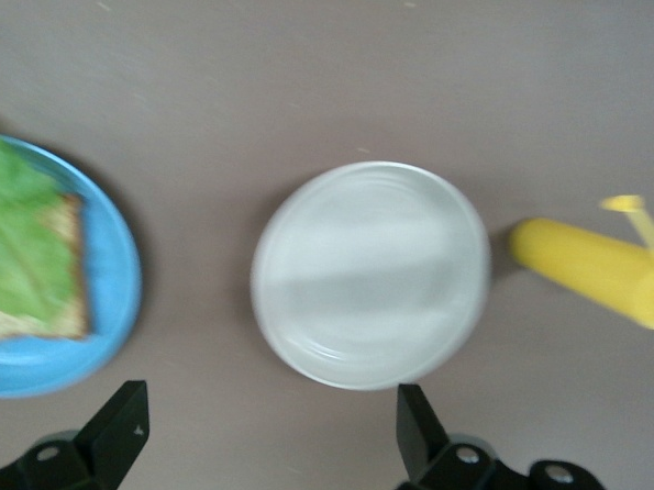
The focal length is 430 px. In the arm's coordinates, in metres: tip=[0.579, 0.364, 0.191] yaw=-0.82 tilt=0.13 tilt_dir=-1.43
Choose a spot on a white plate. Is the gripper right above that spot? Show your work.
White plate: pixel (372, 270)
Spot straight below the gripper: (264, 270)
Gap right in the image ≈ 0.090 m
Gap up in the image ≈ -0.005 m
Image right, in the arm's axes = (cos(yaw), sin(yaw)) = (cos(-0.82), sin(-0.82)) = (0.682, -0.731)
Image up, in the arm's axes = (-sin(yaw), cos(yaw)) = (0.731, 0.682)
Move = gap right × image right + gap up × image up = 0.090 × (0.682, -0.731) + (-0.005) × (0.731, 0.682) = (0.058, -0.069) m
Target = tip + move = (0.579, 0.364) + (0.058, -0.069) = (0.637, 0.295) m
Distance to move = √(0.058² + (-0.069)²) = 0.090 m
Lined up (within 0.02 m)? 0.090 ≥ 0.02, so no
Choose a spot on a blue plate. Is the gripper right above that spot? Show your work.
Blue plate: pixel (22, 366)
Spot straight below the gripper: (264, 270)
Gap right in the image ≈ -0.191 m
Gap up in the image ≈ -0.070 m
Image right, in the arm's axes = (cos(yaw), sin(yaw)) = (cos(-0.82), sin(-0.82)) = (0.682, -0.731)
Image up, in the arm's axes = (-sin(yaw), cos(yaw)) = (0.731, 0.682)
Move = gap right × image right + gap up × image up = -0.191 × (0.682, -0.731) + (-0.070) × (0.731, 0.682) = (-0.181, 0.092) m
Target = tip + move = (0.579, 0.364) + (-0.181, 0.092) = (0.398, 0.456) m
Distance to move = √((-0.181)² + 0.092²) = 0.203 m
Lined up (within 0.02 m)? 0.203 ≥ 0.02, so no
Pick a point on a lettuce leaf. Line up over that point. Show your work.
Lettuce leaf: pixel (20, 262)
Spot straight below the gripper: (264, 270)
Gap right in the image ≈ -0.166 m
Gap up in the image ≈ 0.021 m
Image right, in the arm's axes = (cos(yaw), sin(yaw)) = (cos(-0.82), sin(-0.82)) = (0.682, -0.731)
Image up, in the arm's axes = (-sin(yaw), cos(yaw)) = (0.731, 0.682)
Move = gap right × image right + gap up × image up = -0.166 × (0.682, -0.731) + 0.021 × (0.731, 0.682) = (-0.098, 0.136) m
Target = tip + move = (0.579, 0.364) + (-0.098, 0.136) = (0.481, 0.500) m
Distance to move = √((-0.098)² + 0.136²) = 0.168 m
Lined up to begin with (within 0.02 m)? 0.168 ≥ 0.02, so no
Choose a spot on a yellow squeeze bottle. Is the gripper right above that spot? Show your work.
Yellow squeeze bottle: pixel (606, 269)
Spot straight below the gripper: (264, 270)
Gap right in the image ≈ 0.242 m
Gap up in the image ≈ 0.010 m
Image right, in the arm's axes = (cos(yaw), sin(yaw)) = (cos(-0.82), sin(-0.82)) = (0.682, -0.731)
Image up, in the arm's axes = (-sin(yaw), cos(yaw)) = (0.731, 0.682)
Move = gap right × image right + gap up × image up = 0.242 × (0.682, -0.731) + 0.010 × (0.731, 0.682) = (0.172, -0.170) m
Target = tip + move = (0.579, 0.364) + (0.172, -0.170) = (0.751, 0.194) m
Distance to move = √(0.172² + (-0.170)²) = 0.242 m
Lined up (within 0.02 m)? 0.242 ≥ 0.02, so no
